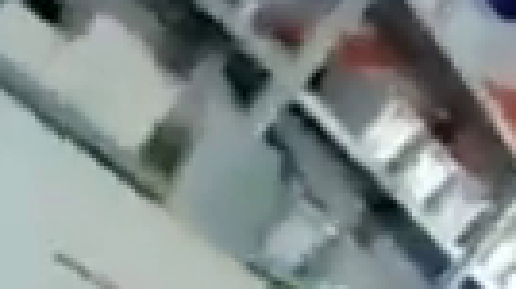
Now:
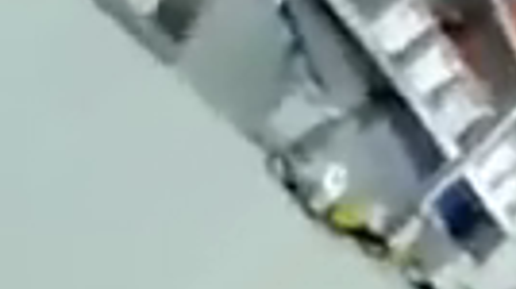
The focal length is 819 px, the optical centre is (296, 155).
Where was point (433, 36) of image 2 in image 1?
[423, 140]
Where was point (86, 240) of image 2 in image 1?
out of view
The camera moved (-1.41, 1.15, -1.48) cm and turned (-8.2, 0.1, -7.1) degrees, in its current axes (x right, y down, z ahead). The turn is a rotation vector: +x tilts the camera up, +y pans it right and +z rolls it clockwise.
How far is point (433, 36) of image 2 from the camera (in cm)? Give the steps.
Same point in image 1: (423, 140)
Lens distortion: small
Corrected for the turn = (423, 140) rotated by (8.2, -0.1, 7.1) degrees = (431, 38)
Disparity in x = 431 − 433 = -2 px, too small to triangulate
Estimated depth ≈ 378.6 cm
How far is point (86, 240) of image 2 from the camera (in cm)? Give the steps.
Same point in image 1: out of view, so can't triangulate
Estimated depth ≈ 37.0 cm
